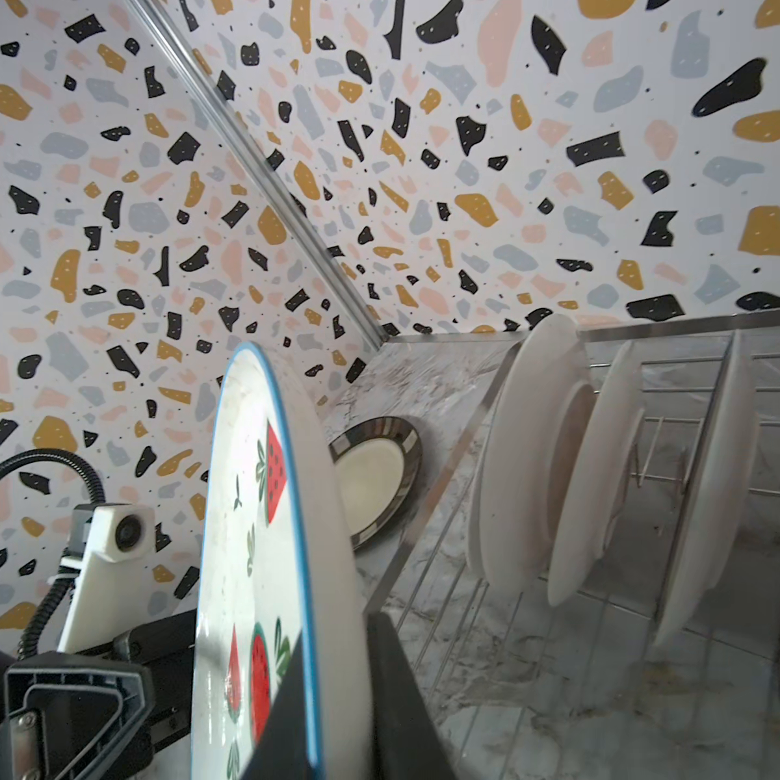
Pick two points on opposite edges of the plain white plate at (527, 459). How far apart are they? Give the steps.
Actual size ≈ 18.4 cm
Opposite edges: (492, 585), (568, 318)
Size in the image = √((568 - 492)² + (585 - 318)²) = 278 px
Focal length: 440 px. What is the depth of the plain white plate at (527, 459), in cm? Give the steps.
Distance from the camera = focal length · actual size / size in the image = 440 · 18.4 / 278 = 29.1 cm
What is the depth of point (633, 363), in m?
0.281
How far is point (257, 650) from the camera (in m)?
0.147
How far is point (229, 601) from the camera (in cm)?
19.8
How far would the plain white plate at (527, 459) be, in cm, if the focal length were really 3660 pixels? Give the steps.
Distance from the camera = focal length · actual size / size in the image = 3660 · 18.4 / 278 = 242.2 cm
